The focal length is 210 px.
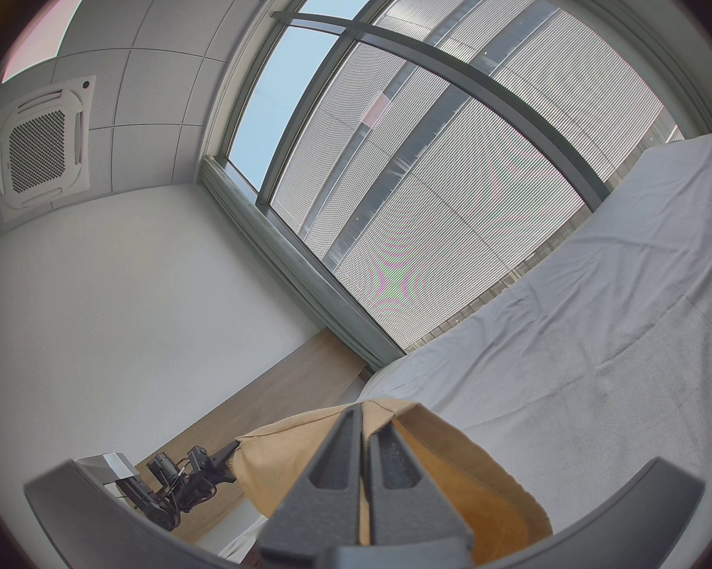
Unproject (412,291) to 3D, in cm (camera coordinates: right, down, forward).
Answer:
(34.1, 4.0, 124.6)

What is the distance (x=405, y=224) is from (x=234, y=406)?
4.288 ft

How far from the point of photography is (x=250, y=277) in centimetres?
151.4

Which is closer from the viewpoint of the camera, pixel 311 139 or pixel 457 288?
pixel 457 288

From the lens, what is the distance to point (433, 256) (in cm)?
112.1

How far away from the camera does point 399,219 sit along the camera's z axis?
1.17m

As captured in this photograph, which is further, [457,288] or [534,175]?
[457,288]

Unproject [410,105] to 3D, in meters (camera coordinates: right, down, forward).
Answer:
(0.286, -0.973, 0.935)

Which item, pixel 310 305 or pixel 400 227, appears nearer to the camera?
pixel 400 227

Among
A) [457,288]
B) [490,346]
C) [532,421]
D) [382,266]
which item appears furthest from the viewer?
[382,266]

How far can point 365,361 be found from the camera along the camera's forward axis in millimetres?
1425

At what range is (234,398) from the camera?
2.891 feet

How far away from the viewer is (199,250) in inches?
55.30

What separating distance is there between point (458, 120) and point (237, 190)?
1.66 metres

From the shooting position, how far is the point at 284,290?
1603mm

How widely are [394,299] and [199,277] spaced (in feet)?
4.35

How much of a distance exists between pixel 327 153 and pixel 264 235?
0.73m

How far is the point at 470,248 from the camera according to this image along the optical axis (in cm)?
100.3

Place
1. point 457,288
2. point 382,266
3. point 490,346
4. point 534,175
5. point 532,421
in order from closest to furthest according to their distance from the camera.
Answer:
1. point 532,421
2. point 490,346
3. point 534,175
4. point 457,288
5. point 382,266

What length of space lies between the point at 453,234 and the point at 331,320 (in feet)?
3.04

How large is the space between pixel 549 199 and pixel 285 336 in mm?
1670

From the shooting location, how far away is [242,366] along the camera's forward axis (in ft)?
3.47

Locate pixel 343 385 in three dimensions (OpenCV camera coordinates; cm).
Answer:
(-8.1, 62.2, 123.5)
